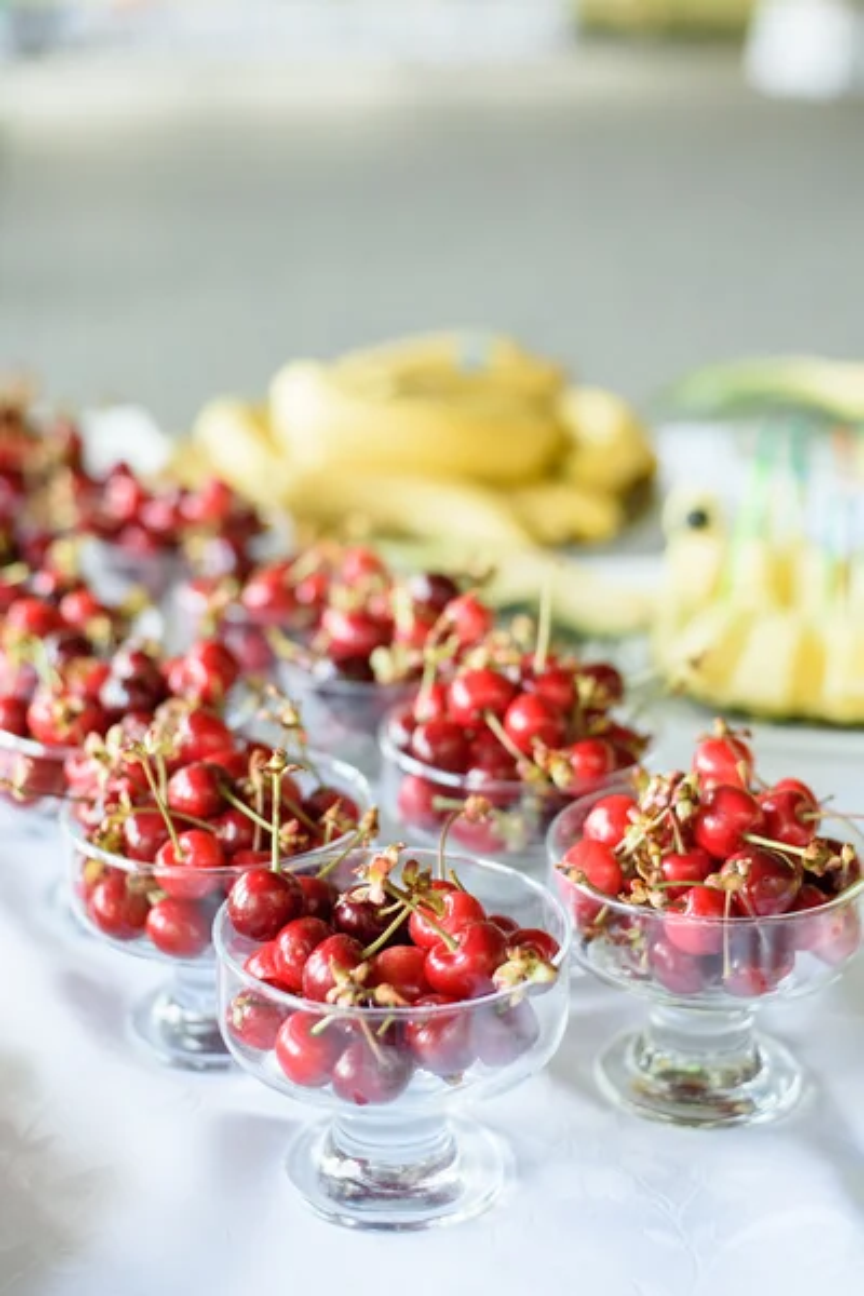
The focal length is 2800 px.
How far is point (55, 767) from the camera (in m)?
1.00
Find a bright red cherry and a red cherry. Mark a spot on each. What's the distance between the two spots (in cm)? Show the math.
Bright red cherry: pixel (307, 1050), depth ≈ 78.1 cm
Red cherry: pixel (370, 1072), depth ≈ 77.9 cm
Gap in the image plane ≈ 1.8 cm
Depth gap = 78.1 - 77.9 = 0.2 cm
Straight-line distance = sqrt(gap in the image plane^2 + depth gap^2) = sqrt(1.8^2 + 0.2^2) = 1.8 cm
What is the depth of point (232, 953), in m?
0.82
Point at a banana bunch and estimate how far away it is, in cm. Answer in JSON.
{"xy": [430, 446], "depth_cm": 166.2}
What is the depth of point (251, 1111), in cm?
87.5
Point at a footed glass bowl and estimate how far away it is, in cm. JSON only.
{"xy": [400, 1072], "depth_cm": 78.1}
